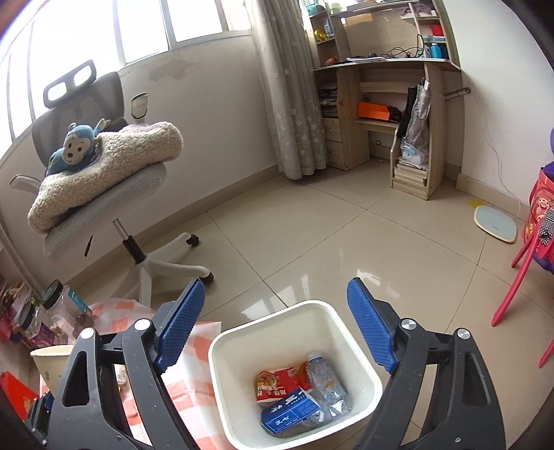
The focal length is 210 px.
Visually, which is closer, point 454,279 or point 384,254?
point 454,279

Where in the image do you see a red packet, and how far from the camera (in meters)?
(273, 384), 0.394 meters

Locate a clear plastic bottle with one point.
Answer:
[323, 380]

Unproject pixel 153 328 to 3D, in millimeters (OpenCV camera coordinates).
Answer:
(-54, 44, 73)

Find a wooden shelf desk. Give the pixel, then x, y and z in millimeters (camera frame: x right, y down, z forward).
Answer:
(391, 103), at (737, -792, 1066)

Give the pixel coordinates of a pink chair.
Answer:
[519, 273]

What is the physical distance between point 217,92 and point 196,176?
1.780 ft

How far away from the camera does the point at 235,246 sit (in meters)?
0.97

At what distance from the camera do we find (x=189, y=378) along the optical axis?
27.0 cm

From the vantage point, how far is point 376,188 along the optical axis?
3.636 feet

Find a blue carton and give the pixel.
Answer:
(289,410)

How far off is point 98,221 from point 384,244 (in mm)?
951

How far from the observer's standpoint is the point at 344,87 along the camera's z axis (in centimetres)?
108.0

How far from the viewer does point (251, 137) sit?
4.339 ft

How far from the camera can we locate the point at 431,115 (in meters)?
0.66

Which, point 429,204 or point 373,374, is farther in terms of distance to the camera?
point 429,204

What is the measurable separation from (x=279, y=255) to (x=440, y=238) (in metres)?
0.69

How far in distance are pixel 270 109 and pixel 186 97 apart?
50.9 cm

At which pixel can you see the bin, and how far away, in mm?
[221,350], 320 mm

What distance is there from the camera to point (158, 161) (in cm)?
52.5

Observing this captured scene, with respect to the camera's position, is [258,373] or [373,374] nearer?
[373,374]

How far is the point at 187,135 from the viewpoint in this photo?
1101 millimetres

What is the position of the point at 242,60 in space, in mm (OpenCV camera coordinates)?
(-219, -1066, 1050)
